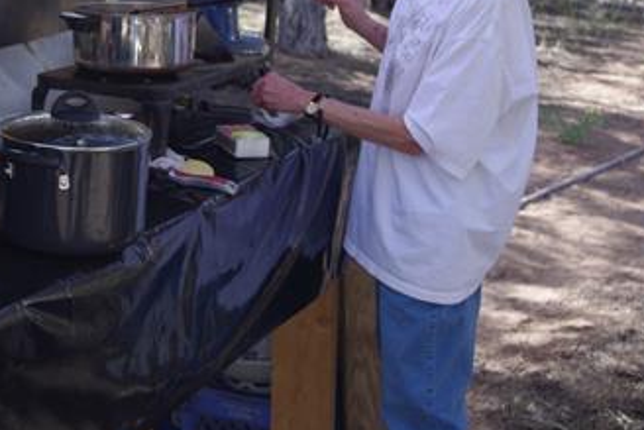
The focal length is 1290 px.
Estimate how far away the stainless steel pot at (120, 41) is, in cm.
293.6
